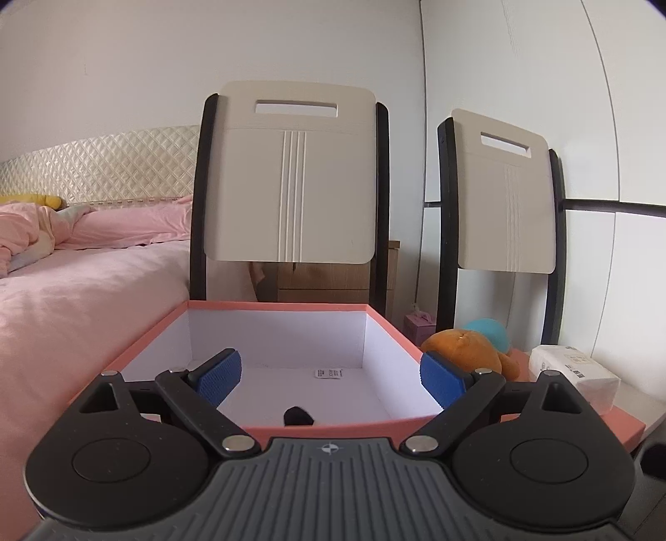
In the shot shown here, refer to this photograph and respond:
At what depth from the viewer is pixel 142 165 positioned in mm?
1110

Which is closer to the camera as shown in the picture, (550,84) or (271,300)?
(550,84)

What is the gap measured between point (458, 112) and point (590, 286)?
475 mm

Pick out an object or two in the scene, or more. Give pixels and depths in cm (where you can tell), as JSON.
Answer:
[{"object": "tissue pack", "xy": [575, 373], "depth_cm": 27.8}, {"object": "panda plush", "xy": [298, 415]}, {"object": "pink bed", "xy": [75, 291], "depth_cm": 26.7}, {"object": "open salmon box", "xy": [275, 307], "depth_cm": 48.5}]

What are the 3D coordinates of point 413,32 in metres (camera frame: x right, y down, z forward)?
(0.458, -1.341, 1.250)

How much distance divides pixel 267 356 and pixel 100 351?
0.29 metres

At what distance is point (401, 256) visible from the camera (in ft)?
4.86

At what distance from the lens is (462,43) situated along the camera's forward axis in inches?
36.63

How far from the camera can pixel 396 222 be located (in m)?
1.44

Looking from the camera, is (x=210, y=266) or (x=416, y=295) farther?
(x=416, y=295)

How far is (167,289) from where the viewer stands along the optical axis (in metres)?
0.43

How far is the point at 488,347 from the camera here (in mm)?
363

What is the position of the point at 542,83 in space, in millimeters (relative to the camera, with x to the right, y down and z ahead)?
(591, -543, 580)

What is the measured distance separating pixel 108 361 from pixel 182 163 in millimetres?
1153

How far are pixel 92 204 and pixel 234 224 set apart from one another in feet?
3.70

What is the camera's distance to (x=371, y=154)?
0.52 meters

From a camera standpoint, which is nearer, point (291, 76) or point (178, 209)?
point (178, 209)

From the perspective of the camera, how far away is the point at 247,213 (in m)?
0.50
